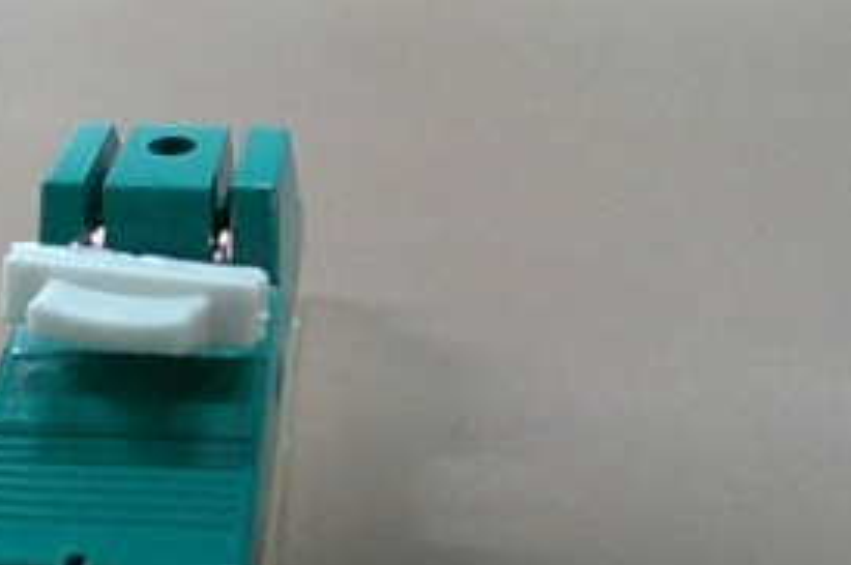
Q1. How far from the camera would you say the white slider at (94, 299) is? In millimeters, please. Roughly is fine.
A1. 171

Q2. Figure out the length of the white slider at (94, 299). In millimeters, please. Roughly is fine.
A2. 38

